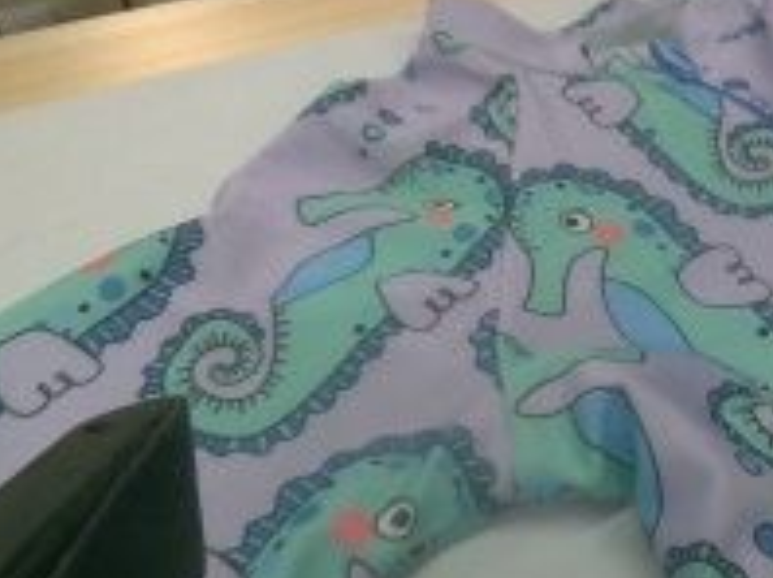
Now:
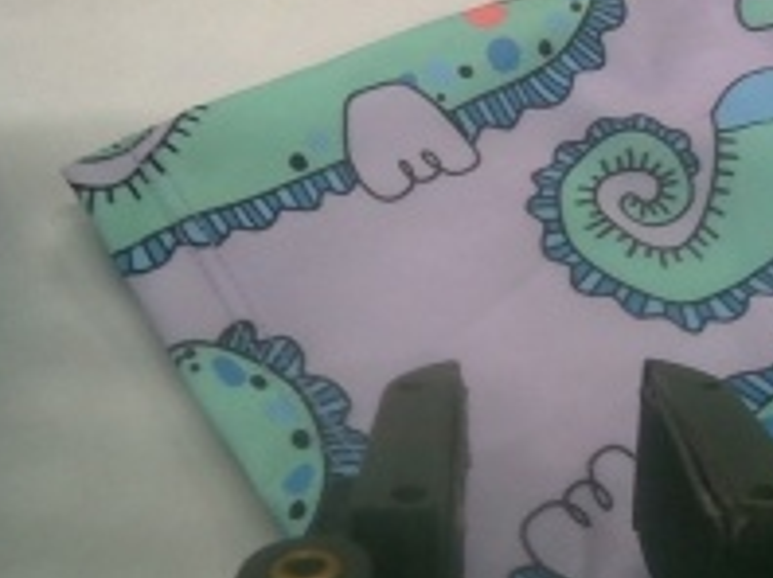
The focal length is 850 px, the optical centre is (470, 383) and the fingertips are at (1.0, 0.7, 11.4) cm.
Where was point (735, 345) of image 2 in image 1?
[293, 457]
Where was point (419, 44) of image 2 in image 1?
[48, 298]
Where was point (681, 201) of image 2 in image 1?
[254, 360]
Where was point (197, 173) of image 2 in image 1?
out of view
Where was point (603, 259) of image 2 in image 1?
[195, 420]
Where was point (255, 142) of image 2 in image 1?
out of view
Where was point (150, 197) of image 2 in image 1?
out of view
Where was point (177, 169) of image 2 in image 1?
out of view
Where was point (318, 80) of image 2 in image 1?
out of view
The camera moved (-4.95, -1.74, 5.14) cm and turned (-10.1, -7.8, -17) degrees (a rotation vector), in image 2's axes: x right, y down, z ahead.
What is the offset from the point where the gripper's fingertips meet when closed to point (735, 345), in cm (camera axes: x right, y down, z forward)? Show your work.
Match in image 1: (293, 457)
Lens distortion: small
Corrected for the turn = (293, 457) rotated by (10.1, 7.8, 17) degrees = (418, 271)
Disparity in x = 418 - 735 = -317 px
Pixels from centre = 418 - 470 = -52 px
Depth = (focal length * move right - pixels from centre * move ahead) / disparity = (850 * (-4.95) - (-52) * 5.14) / (-317) = (-4207.5 - (-267.28)) / (-317) = -3940.22 / (-317) = 12.4 cm
Right of the camera = (x - centre x) * depth / focal length = (735 - 470) * 12.4 / 850 = 3.9 cm
Down from the camera = (y - centre y) * depth / focal length = (345 - 383) * 12.4 / 850 = -0.6 cm
Offset = (right, down, depth) - fingertips = (3.9, -0.6, 12.4) - (1.0, 0.7, 11.4) = (2.9, -1.3, 1.0) cm
Between the fingers? maybe
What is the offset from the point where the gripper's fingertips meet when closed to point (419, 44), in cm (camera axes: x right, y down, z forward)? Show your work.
Match in image 1: (48, 298)
Lens distortion: small
Corrected for the turn = (48, 298) rotated by (10.1, 7.8, 17) degrees = (231, 49)
Disparity in x = 231 - 419 = -188 px
Pixels from centre = 231 - 470 = -239 px
Depth = (focal length * move right - pixels from centre * move ahead) / disparity = (850 * (-4.95) - (-239) * 5.14) / (-188) = (-4207.5 - (-1228.46)) / (-188) = -2979.04 / (-188) = 15.8 cm
Right of the camera = (x - centre x) * depth / focal length = (419 - 470) * 15.8 / 850 = -0.9 cm
Down from the camera = (y - centre y) * depth / focal length = (44 - 383) * 15.8 / 850 = -6.3 cm
Offset = (right, down, depth) - fingertips = (-0.9, -6.3, 15.8) - (1.0, 0.7, 11.4) = (-1.9, -7.0, 4.4) cm
Between the fingers? no
